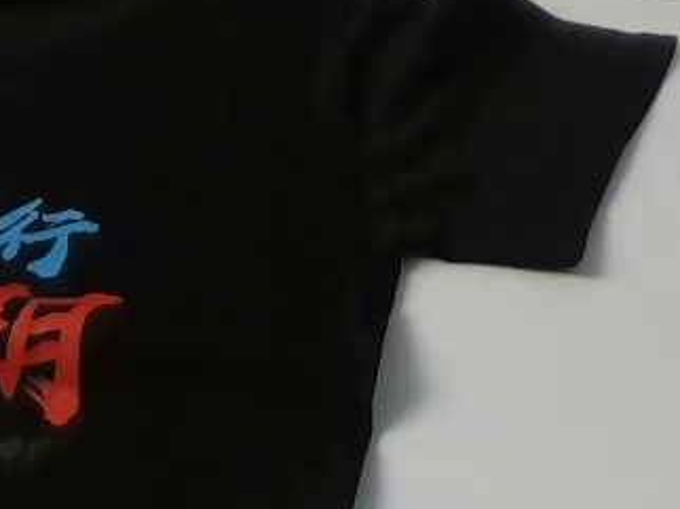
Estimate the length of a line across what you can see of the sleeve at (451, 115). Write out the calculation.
Physical size ≈ 13.4 cm
Edges: (343, 73), (611, 177)
Apparent size = √((611 − 343)² + (177 − 73)²) = 287 px
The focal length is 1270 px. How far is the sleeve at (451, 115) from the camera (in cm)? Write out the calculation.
Distance from the camera = focal length × physical size ÷ apparent size = 1270 × 13.4 ÷ 287 = 59.3 cm
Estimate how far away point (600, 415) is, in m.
0.470
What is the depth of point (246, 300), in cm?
49.3
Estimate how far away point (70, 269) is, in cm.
49.7
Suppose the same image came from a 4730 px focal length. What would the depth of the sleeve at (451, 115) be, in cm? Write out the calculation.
Distance from the camera = focal length × physical size ÷ apparent size = 4730 × 13.4 ÷ 287 = 220.8 cm
